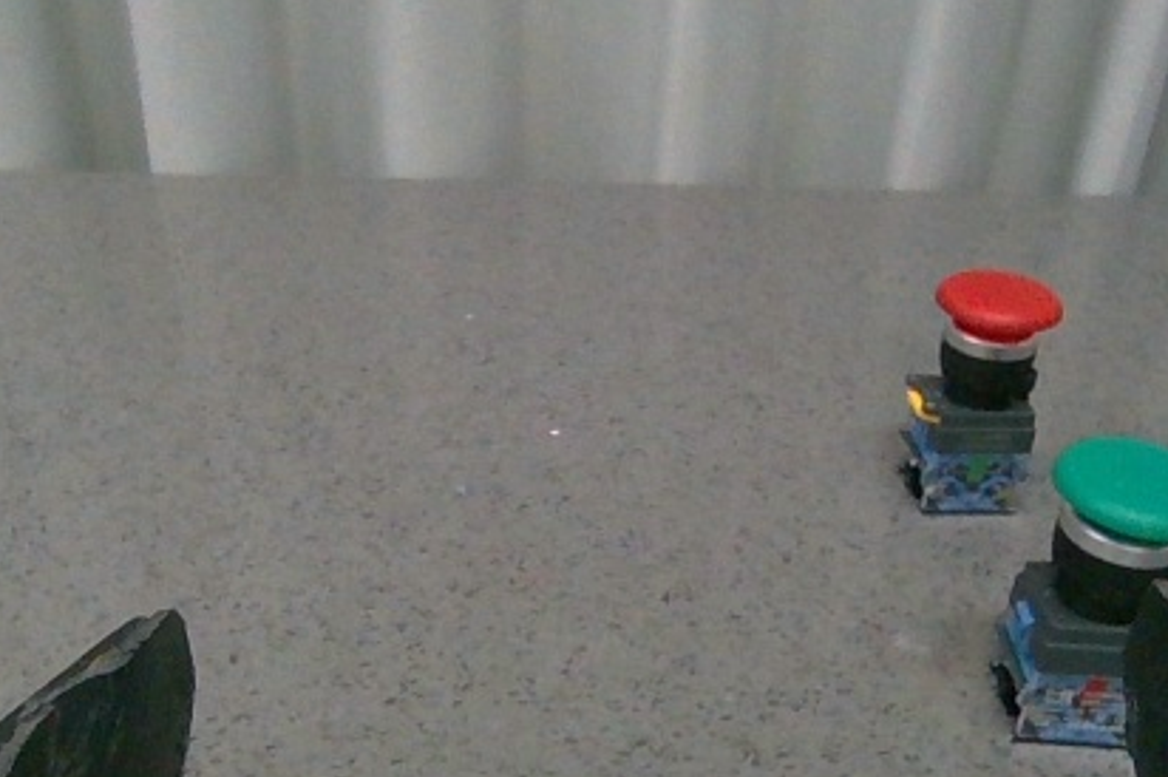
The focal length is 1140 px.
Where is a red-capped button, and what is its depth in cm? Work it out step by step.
Pixel: (993, 304)
Opposite edges: (942, 307), (1061, 307)
Apparent size = 1061 - 942 = 119 px
Physical size ≈ 3.6 cm
Depth = focal length · physical size / apparent size = 1140 · 3.6 / 119 = 34.5 cm
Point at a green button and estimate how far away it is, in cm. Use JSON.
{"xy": [1138, 489], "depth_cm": 26.3}
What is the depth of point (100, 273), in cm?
55.0
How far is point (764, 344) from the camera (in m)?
0.488
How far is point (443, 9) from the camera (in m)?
0.642
